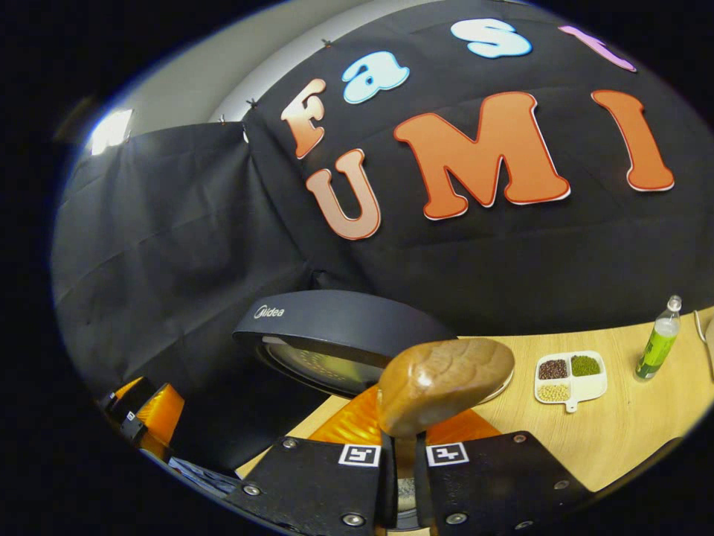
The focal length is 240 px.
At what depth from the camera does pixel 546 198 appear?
1.161ft

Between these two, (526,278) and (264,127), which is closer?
(526,278)

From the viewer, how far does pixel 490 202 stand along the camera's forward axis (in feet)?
1.450

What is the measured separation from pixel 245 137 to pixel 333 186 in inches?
16.86

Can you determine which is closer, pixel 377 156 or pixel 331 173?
pixel 377 156

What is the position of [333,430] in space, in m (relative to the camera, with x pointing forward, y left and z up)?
(0.083, 0.015, -0.082)

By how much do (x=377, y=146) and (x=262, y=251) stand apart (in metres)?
0.568

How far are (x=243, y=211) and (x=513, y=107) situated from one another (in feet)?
2.853

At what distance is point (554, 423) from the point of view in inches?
8.00

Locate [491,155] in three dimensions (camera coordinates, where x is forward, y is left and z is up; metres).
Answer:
(0.391, -0.270, 0.276)

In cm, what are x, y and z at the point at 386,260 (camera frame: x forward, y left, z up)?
(70.2, -8.7, 2.6)

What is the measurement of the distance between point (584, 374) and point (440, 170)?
593 millimetres

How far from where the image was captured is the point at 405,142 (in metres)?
0.491

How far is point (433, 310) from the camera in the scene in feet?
2.219

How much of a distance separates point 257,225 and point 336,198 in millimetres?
330

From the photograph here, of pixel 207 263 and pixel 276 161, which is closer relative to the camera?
pixel 276 161

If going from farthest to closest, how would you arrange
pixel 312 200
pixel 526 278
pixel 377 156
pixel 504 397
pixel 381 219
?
pixel 312 200, pixel 381 219, pixel 377 156, pixel 526 278, pixel 504 397

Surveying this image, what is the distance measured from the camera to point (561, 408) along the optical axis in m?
0.223

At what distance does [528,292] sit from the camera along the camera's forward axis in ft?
1.515

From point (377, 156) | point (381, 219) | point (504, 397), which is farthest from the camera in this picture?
point (381, 219)

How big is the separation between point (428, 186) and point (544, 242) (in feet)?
1.017

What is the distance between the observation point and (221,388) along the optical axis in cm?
78.2

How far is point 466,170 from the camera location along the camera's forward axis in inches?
17.35
